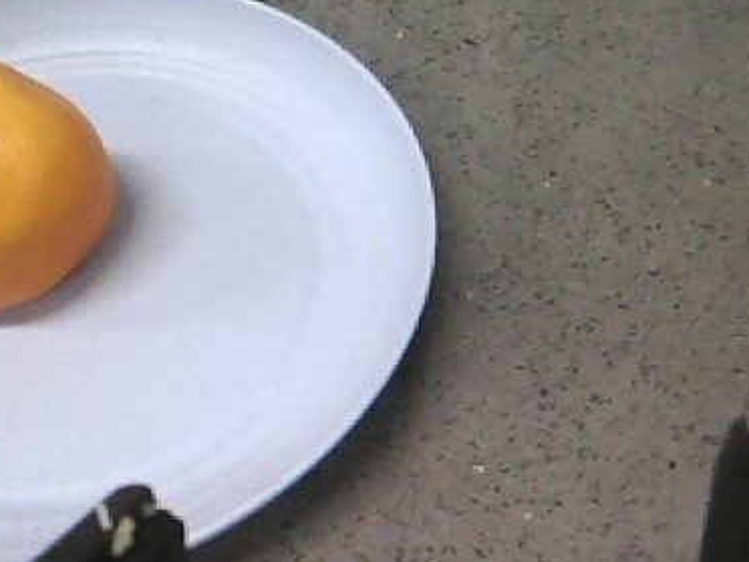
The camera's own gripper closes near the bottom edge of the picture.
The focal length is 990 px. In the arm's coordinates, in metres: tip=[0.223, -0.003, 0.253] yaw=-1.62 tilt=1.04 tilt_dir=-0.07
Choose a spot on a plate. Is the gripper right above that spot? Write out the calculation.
Plate: pixel (238, 319)
Going straight down, the gripper lands: below the picture
Offset right in the picture ≈ -0.056 m
Offset up in the picture ≈ 0.131 m
Picture right, in the arm's axes = (cos(yaw), sin(yaw)) = (cos(-1.62), sin(-1.62)) = (-0.049, -0.999)
Picture up, in the arm's axes = (-sin(yaw), cos(yaw)) = (0.999, -0.049)
Move = offset right × picture right + offset up × picture up = -0.056 × (-0.049, -0.999) + 0.131 × (0.999, -0.049) = (0.134, 0.050) m
Target = tip + move = (0.223, -0.003) + (0.134, 0.050) = (0.357, 0.047) m
Length of the move = √(0.134² + 0.050²) = 0.143 m
Lined up (within 0.02 m)? 0.143 ≥ 0.02, so no
